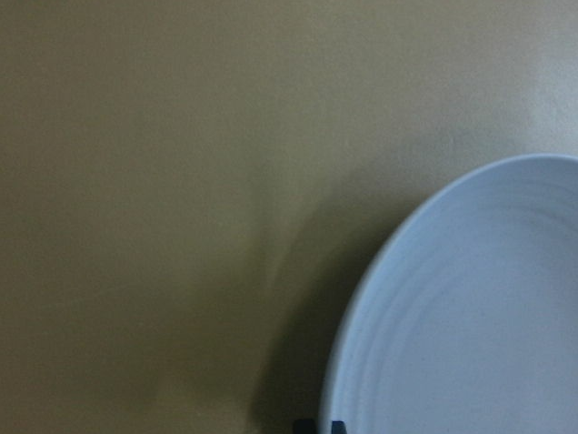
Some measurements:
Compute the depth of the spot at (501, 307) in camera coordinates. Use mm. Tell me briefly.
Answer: 195 mm.
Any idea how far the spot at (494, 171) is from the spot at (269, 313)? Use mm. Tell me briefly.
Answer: About 111 mm, straight-line.
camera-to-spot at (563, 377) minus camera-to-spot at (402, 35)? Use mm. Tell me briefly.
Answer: 28 mm farther.
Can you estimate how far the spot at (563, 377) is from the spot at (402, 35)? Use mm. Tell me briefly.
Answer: About 183 mm apart.
